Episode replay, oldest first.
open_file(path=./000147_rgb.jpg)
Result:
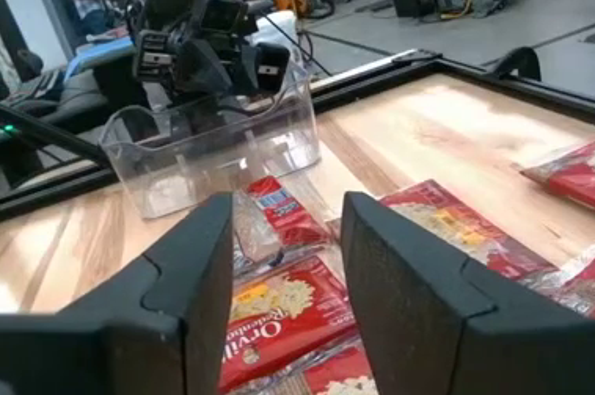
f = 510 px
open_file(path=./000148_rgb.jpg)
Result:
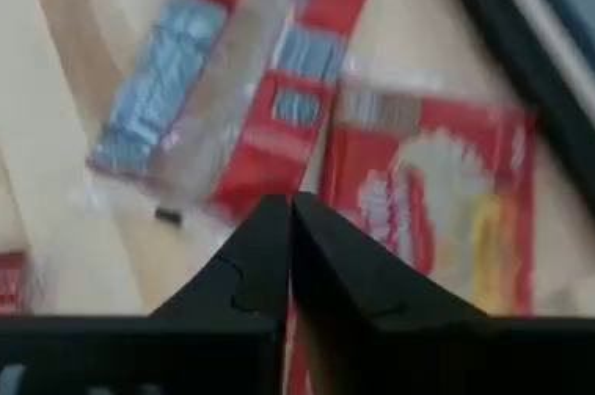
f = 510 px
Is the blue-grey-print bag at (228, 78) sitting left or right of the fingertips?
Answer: Left.
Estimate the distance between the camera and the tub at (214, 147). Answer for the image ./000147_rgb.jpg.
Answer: 20.9 inches.
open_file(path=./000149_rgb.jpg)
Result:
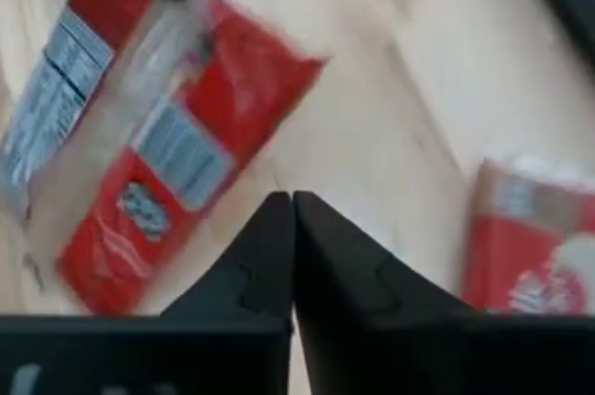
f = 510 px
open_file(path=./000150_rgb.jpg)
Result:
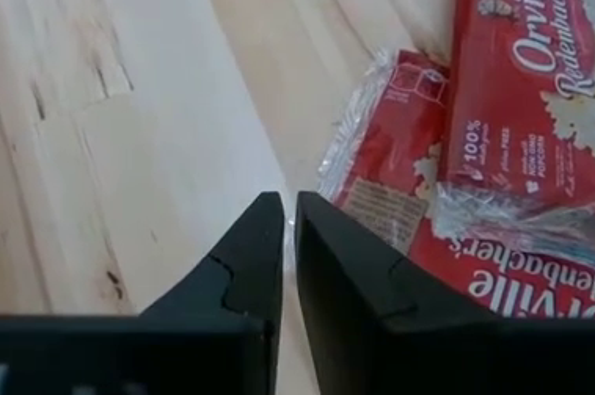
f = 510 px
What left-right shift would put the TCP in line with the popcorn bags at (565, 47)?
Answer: Right: 4.8 inches.
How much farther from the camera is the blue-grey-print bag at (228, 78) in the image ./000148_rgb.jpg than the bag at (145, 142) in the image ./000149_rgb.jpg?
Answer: 3.7 inches.
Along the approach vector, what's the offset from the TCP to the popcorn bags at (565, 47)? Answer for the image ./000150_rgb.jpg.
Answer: 4.2 inches.
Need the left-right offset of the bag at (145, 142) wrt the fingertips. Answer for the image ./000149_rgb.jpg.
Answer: Left: 1.8 inches.
